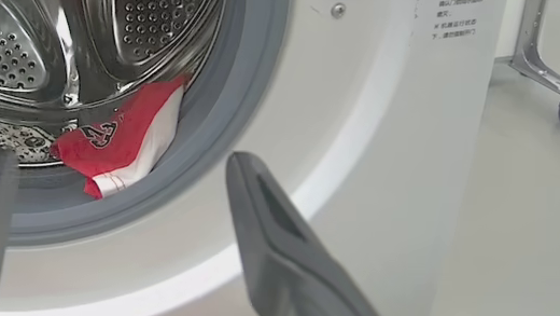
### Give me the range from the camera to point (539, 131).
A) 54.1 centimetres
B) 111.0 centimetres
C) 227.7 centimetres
B

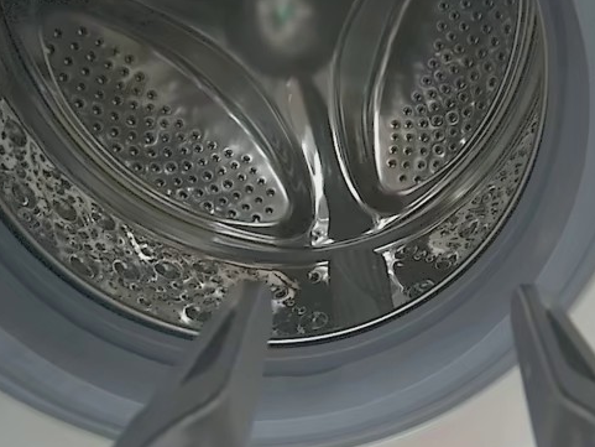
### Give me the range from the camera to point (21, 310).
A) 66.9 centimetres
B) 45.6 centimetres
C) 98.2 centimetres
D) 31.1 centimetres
D

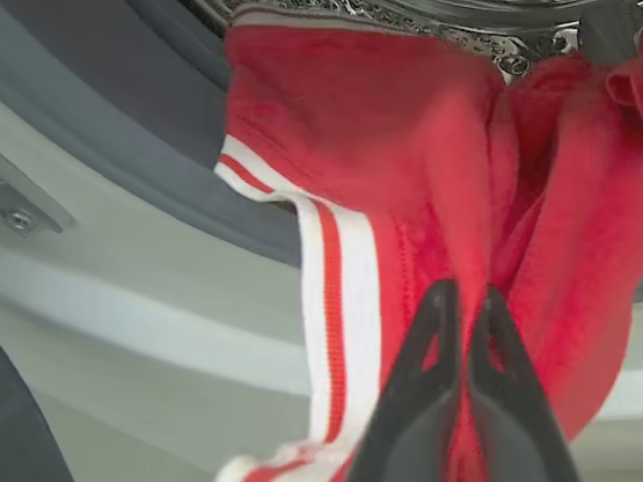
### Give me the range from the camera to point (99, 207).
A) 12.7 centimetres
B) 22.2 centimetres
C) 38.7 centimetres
B

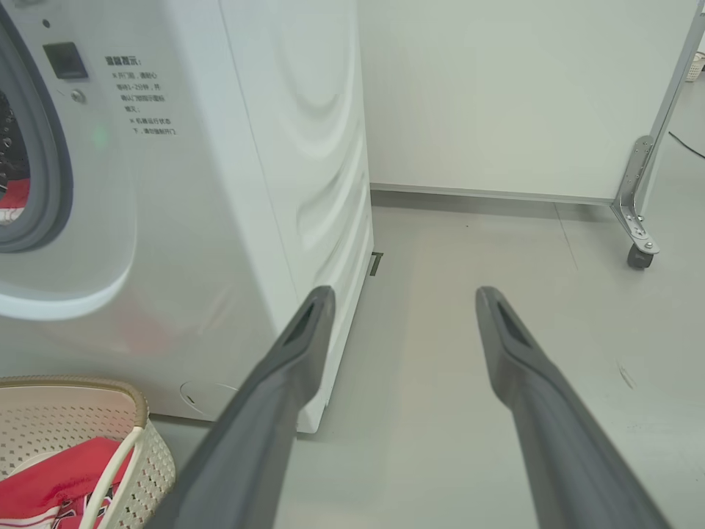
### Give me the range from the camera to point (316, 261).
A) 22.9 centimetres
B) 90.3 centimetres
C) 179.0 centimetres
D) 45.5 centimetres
D

